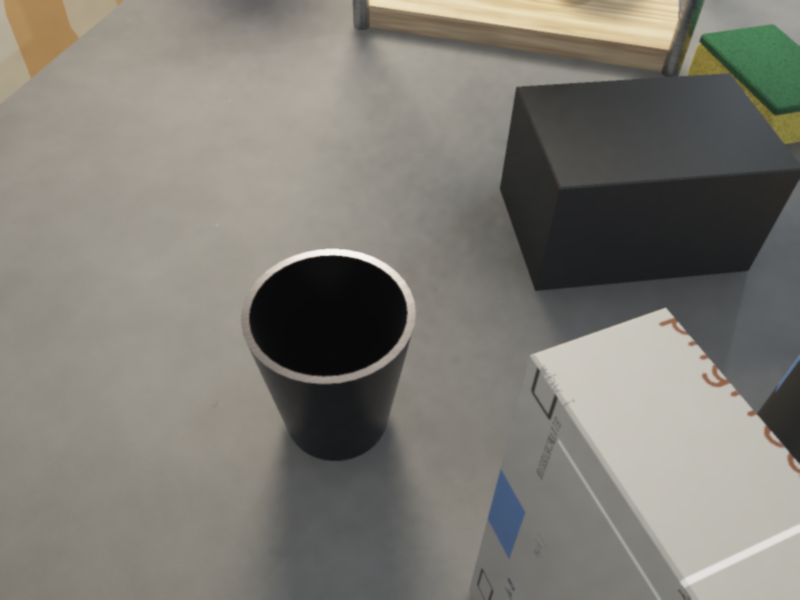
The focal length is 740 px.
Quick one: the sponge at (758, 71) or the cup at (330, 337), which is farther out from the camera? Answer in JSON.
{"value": "sponge"}
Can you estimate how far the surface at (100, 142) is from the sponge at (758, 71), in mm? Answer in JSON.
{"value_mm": 427}
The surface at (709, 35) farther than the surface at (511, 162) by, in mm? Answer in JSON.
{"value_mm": 93}
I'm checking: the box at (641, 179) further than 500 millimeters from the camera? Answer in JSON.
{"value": false}
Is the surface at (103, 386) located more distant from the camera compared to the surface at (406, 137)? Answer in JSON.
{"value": false}
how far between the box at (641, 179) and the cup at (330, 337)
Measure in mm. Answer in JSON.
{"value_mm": 162}
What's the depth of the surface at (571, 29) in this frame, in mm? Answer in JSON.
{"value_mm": 537}
